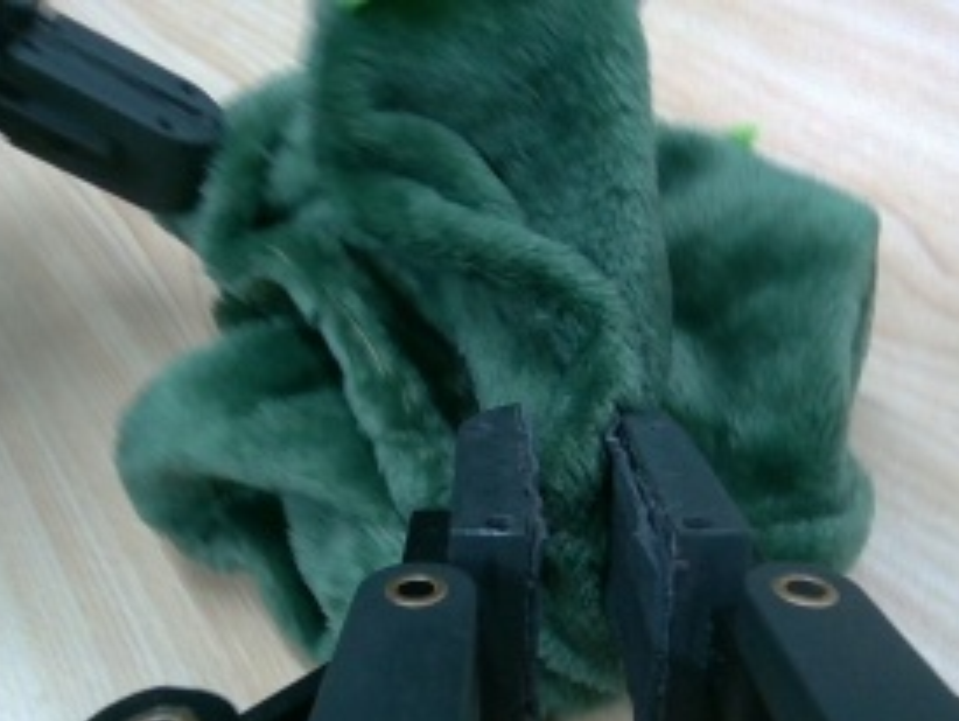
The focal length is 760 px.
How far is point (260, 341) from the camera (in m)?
0.127
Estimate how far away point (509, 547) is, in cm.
7.2
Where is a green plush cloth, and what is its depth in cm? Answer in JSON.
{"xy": [481, 246], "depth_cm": 9.8}
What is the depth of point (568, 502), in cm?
9.2
